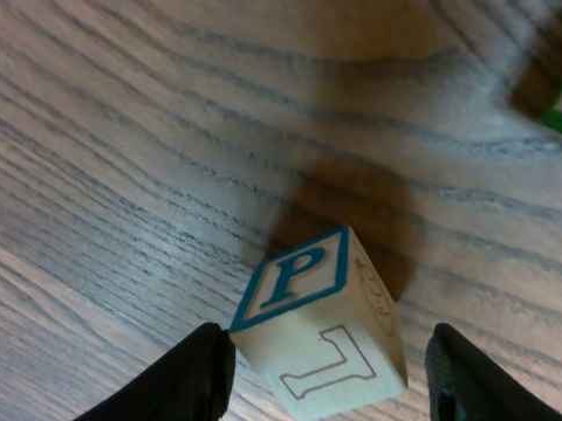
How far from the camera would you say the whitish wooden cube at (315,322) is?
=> I'd say 7.7 cm.
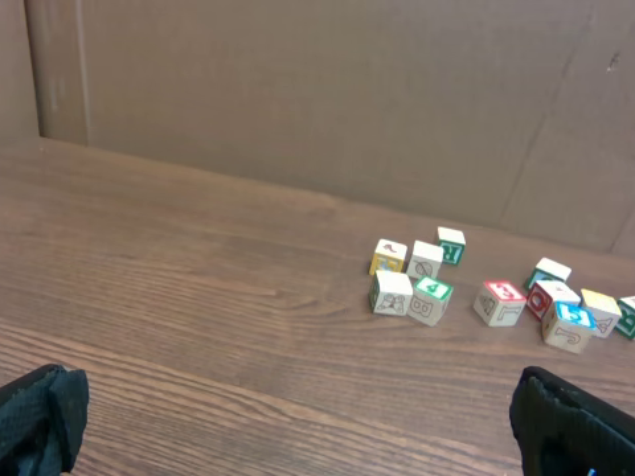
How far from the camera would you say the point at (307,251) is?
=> I'd say 48.1 cm.
